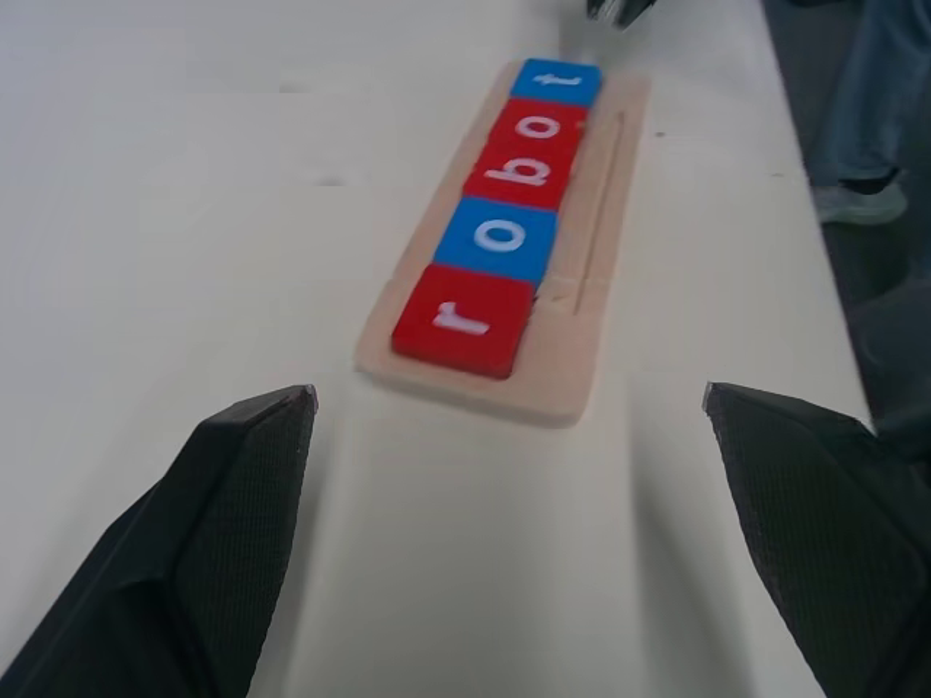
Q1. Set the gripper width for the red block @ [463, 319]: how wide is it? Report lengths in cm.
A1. 3.2 centimeters

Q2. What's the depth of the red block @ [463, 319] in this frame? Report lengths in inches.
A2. 6.1 inches

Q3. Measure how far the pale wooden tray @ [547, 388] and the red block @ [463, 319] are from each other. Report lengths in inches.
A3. 1.1 inches

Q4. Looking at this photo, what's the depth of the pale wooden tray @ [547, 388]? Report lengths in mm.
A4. 153 millimeters

